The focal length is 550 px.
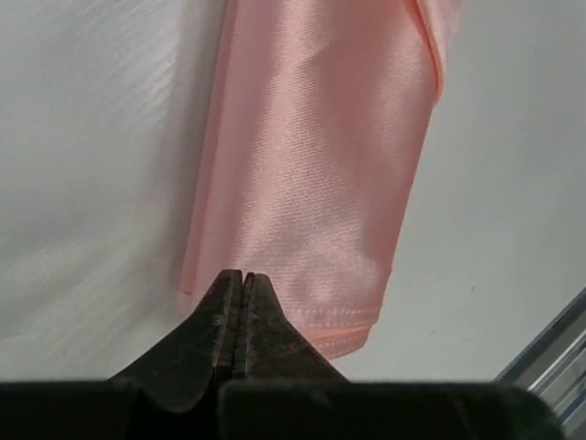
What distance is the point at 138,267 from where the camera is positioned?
0.174 m

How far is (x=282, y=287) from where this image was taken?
17.9 centimetres

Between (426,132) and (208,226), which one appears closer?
(208,226)

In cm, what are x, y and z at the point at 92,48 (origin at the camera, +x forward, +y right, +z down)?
(14.2, -5.3, -4.6)

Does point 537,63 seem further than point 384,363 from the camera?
No

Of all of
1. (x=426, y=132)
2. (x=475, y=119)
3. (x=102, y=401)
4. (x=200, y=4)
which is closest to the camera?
(x=102, y=401)

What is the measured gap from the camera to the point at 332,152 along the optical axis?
0.579 ft

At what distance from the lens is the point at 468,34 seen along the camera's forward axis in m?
0.211

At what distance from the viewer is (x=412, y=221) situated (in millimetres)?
233

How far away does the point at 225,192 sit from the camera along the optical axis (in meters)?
0.167

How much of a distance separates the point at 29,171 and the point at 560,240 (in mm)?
269

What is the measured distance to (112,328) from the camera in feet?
0.582

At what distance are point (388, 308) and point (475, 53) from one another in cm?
11.3

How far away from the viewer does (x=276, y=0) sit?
0.503ft

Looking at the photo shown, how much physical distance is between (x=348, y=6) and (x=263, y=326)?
0.351 feet

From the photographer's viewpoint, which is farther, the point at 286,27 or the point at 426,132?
the point at 426,132

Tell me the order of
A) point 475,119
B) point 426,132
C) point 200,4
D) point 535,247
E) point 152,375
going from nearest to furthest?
point 152,375 → point 200,4 → point 426,132 → point 475,119 → point 535,247

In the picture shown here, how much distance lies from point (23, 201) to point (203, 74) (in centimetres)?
6.3

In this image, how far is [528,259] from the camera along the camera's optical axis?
0.961ft

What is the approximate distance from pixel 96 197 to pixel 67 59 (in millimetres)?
40

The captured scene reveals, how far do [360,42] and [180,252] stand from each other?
0.290 feet

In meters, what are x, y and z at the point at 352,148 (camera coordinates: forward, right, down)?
(0.181, 0.019, -0.023)

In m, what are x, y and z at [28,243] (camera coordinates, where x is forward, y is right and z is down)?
(0.153, -0.076, 0.007)
